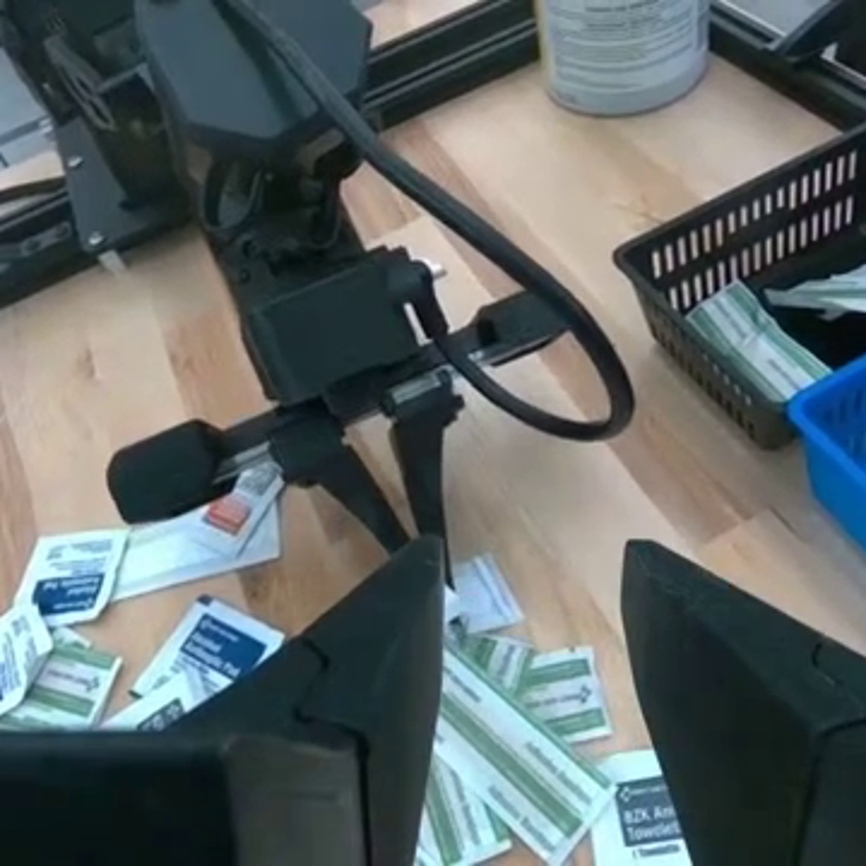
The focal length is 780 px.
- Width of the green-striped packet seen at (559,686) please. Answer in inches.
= 1.1
